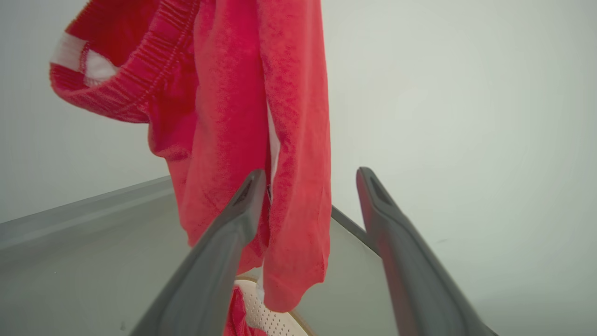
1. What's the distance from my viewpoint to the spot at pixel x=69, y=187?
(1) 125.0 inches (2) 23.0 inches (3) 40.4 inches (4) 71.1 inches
(2) 23.0 inches
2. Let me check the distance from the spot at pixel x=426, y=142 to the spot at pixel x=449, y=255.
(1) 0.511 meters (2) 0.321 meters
(2) 0.321 meters
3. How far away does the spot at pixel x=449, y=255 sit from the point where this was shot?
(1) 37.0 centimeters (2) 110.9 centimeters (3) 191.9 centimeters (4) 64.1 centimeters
(4) 64.1 centimeters
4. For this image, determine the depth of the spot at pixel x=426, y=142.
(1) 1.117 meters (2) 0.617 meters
(2) 0.617 meters
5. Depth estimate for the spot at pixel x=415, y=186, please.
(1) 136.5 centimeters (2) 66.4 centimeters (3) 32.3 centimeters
(2) 66.4 centimeters
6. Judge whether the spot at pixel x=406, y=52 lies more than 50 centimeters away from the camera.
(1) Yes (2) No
(1) Yes
